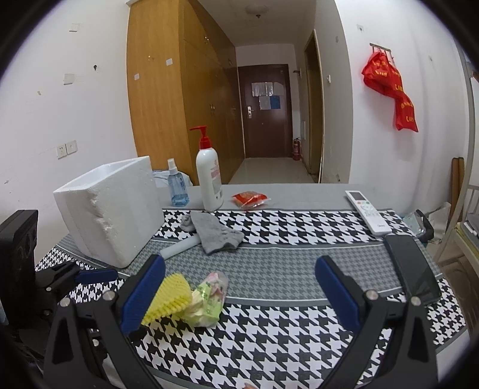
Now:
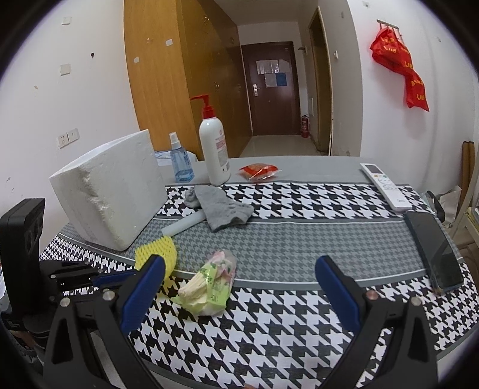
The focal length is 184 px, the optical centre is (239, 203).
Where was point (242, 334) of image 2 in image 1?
[233, 342]
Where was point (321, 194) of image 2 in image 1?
[306, 221]
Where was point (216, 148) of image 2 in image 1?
[211, 177]
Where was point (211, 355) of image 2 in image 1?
[206, 360]
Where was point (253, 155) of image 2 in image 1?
[245, 180]
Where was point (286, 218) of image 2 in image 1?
[272, 244]
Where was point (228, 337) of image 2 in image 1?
[221, 345]
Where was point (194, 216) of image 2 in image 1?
[190, 240]
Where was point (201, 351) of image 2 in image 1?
[197, 356]
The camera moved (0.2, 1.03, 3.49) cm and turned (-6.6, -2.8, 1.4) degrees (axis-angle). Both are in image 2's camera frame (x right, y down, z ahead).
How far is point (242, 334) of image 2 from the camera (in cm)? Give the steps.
Match in image 1: (233, 342)
Lens distortion: too large to triangulate
Depth by eye: about 14.5 cm
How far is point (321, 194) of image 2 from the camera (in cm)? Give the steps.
Match in image 1: (306, 221)
Lens distortion: too large to triangulate
Depth by eye: about 32.2 cm
